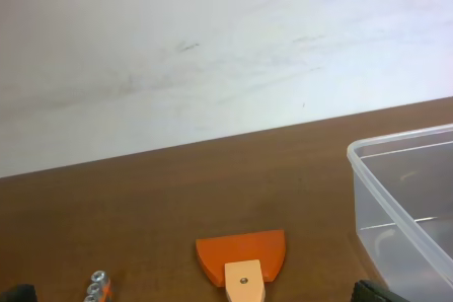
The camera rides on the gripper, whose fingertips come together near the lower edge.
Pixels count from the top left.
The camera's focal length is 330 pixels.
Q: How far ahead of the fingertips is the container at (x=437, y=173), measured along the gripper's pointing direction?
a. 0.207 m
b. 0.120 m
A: a
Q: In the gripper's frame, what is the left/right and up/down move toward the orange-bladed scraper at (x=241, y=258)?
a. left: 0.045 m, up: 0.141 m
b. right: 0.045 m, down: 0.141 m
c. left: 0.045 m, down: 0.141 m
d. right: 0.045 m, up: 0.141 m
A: b
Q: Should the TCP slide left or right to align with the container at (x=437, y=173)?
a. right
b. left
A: a
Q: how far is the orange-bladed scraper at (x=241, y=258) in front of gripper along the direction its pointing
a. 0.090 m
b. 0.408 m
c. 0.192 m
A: c
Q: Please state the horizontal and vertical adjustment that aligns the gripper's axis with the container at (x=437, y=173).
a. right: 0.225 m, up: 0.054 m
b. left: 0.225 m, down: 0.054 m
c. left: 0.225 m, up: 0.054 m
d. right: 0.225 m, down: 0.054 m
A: d
